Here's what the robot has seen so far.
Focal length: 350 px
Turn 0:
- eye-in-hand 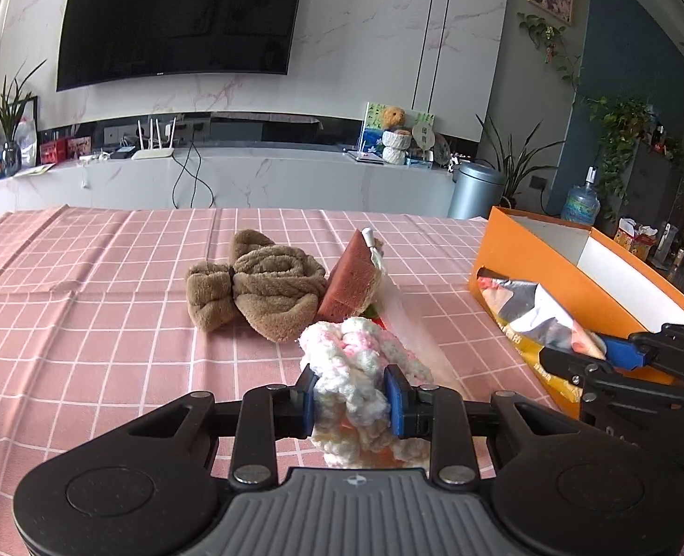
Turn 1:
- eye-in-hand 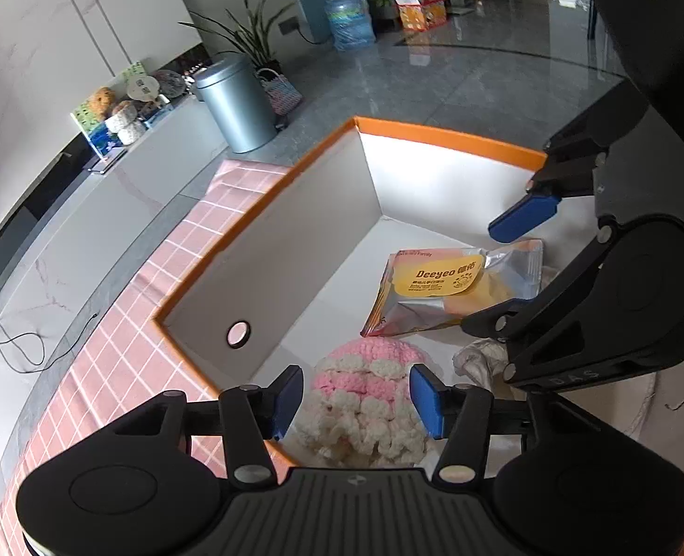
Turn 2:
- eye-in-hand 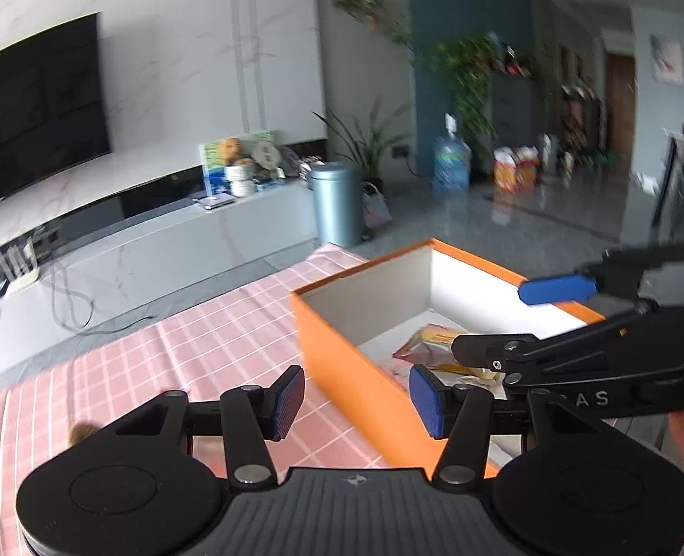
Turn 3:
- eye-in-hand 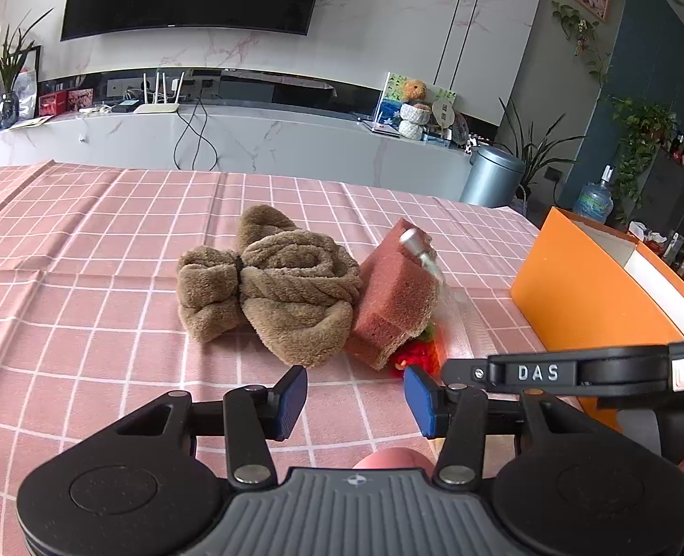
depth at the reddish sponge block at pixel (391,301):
20 cm.
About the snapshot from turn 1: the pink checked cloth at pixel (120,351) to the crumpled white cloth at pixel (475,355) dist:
35 cm.
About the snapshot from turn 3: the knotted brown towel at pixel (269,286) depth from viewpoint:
21 cm.
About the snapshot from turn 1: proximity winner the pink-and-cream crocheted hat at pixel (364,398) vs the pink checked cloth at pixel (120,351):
The pink-and-cream crocheted hat.
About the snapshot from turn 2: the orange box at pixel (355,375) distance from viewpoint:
28 cm.
